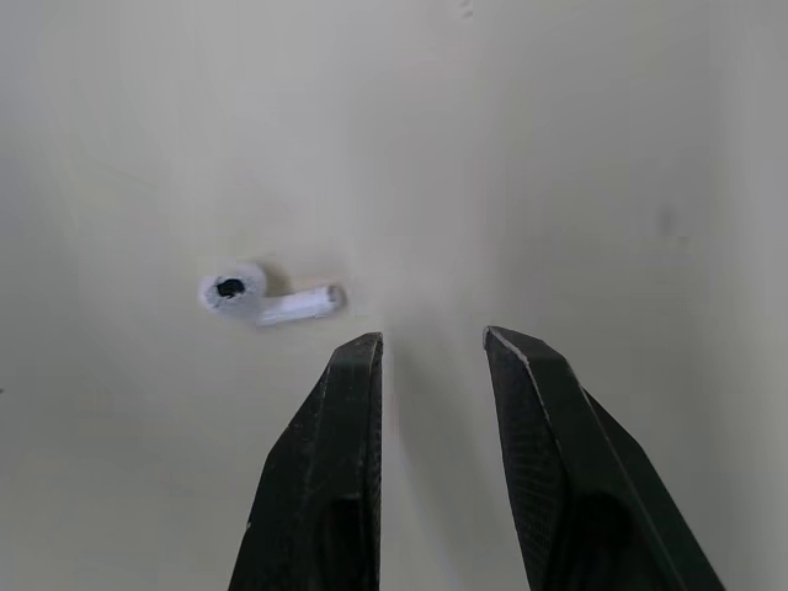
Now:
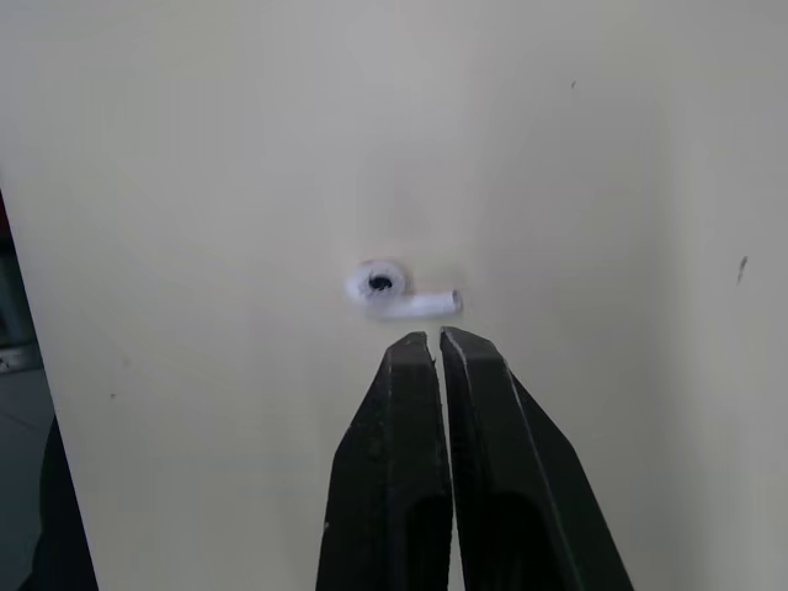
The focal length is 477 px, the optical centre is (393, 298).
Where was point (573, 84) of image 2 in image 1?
out of view
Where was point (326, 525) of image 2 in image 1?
on the gripper
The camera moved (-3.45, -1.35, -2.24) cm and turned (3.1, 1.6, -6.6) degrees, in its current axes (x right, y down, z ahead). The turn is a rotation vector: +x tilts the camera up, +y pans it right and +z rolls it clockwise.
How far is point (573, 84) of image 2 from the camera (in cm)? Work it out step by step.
Same point in image 1: out of view, so can't triangulate
Depth ≈ 13.1 cm
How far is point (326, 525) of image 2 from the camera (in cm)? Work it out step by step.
Same point in image 1: it moves with the camera, so can't triangulate
Depth ≈ 5.9 cm
